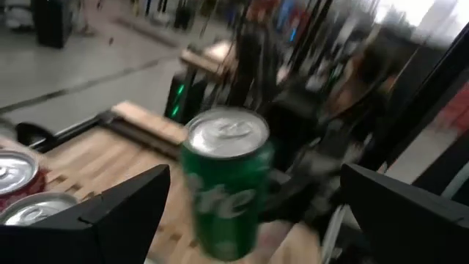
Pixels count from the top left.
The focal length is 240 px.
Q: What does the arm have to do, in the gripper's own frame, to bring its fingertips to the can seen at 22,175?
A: 190 millimetres to the left, 45 millimetres down and 76 millimetres forward
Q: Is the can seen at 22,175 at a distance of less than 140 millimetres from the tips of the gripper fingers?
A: No
